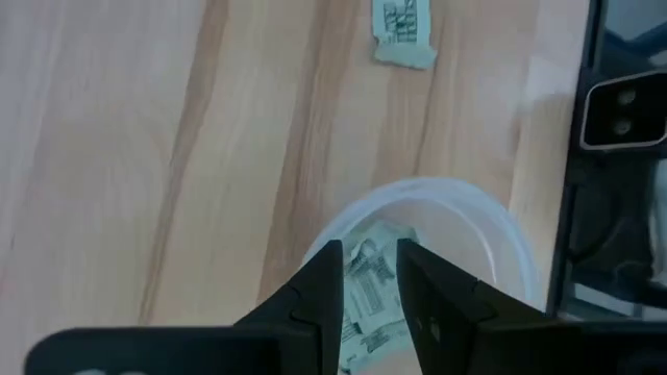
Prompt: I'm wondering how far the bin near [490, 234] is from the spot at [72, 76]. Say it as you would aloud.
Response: twenty-two centimetres

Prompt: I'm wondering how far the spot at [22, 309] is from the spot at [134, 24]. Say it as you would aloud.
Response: twelve centimetres

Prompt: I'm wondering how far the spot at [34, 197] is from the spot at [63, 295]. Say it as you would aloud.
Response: four centimetres

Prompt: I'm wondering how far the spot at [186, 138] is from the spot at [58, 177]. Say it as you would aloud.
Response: five centimetres

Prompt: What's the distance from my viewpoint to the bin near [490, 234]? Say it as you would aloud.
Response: twenty centimetres

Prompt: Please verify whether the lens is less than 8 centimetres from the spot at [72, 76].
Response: no

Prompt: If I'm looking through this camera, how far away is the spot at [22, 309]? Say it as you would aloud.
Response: twelve centimetres

